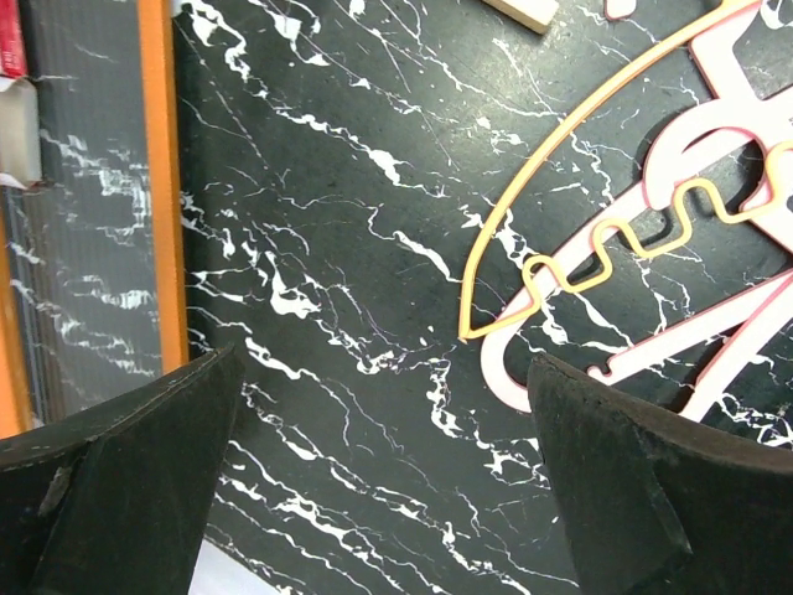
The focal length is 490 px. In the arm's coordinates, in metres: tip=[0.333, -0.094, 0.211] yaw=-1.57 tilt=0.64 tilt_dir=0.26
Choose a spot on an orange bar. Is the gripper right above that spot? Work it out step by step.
Orange bar: at (155, 34)
Spot straight below the gripper: (441, 257)
Error right in the image ≈ -0.187 m
Error up in the image ≈ 0.144 m
Image right, in the arm's axes = (cos(yaw), sin(yaw)) = (cos(-1.57), sin(-1.57)) = (0.001, -1.000)
Image up, in the arm's axes = (-sin(yaw), cos(yaw)) = (1.000, 0.001)
Move = error right × image right + error up × image up = -0.187 × (0.001, -1.000) + 0.144 × (1.000, 0.001) = (0.144, 0.187) m
Goal = tip + move = (0.333, -0.094) + (0.144, 0.187) = (0.477, 0.093) m
Length of the move = √(0.144² + 0.187²) = 0.236 m
Lined up (within 0.02 m)? 0.236 ≥ 0.02, so no
